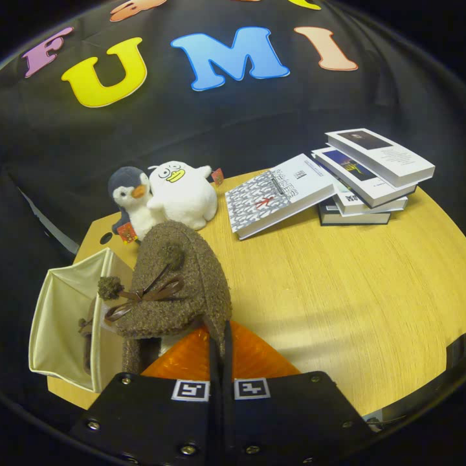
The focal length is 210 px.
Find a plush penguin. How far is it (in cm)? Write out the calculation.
Pixel: (184, 199)
Opposite edges: (152, 193), (216, 196)
Size in the image = sqrt((216 - 152)^2 + (196 - 193)^2) = 64 px
Real size ≈ 15.7 cm
Distance from the camera = focal length * real size / size in the image = 210 * 15.7 / 64 = 51.5 cm
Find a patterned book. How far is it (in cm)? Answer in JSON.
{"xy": [294, 186], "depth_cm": 43.0}
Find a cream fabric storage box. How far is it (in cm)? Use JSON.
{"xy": [69, 285], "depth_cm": 38.1}
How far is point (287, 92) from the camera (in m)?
0.525
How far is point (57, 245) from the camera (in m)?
0.845
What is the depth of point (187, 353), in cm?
9.8
